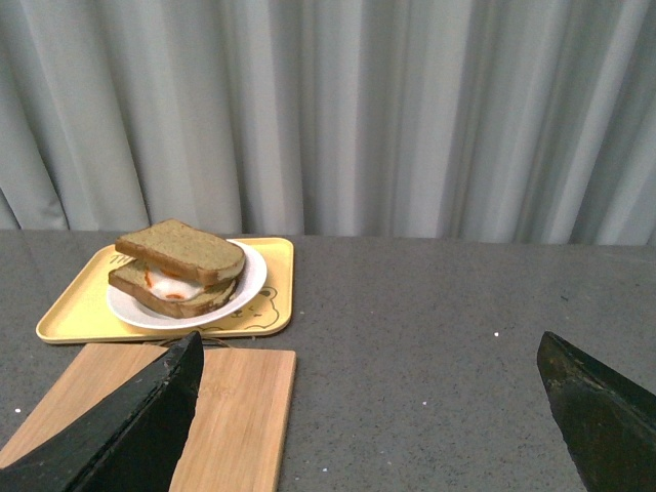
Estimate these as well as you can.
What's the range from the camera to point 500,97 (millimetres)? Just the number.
621
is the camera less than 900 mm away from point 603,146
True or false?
True.
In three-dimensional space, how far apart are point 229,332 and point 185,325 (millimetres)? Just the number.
55
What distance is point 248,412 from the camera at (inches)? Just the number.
14.6
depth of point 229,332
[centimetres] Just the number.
49.6
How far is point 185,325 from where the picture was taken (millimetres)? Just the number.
465
